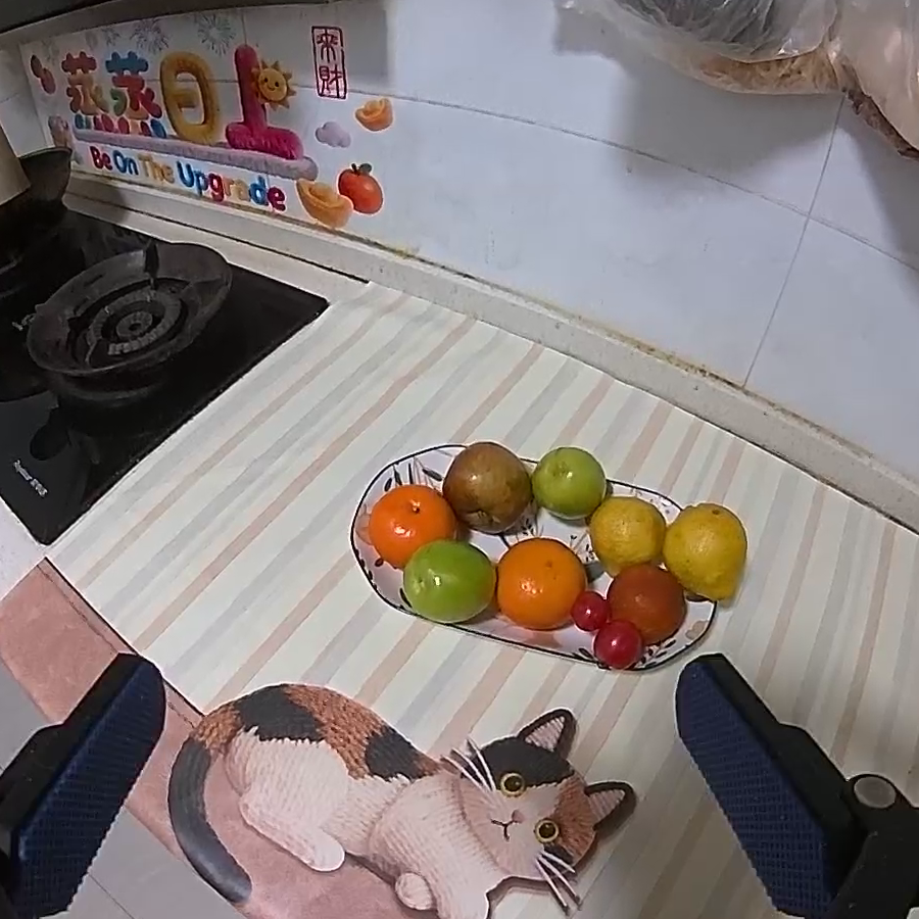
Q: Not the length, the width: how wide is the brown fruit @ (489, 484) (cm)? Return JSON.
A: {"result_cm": 6.3}
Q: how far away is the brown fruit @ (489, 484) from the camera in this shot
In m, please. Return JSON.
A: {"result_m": 0.440}
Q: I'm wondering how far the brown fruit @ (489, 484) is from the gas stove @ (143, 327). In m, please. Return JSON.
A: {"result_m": 0.448}
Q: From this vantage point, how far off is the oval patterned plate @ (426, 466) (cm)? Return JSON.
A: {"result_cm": 50.7}
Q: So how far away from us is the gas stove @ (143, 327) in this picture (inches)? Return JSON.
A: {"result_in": 25.4}
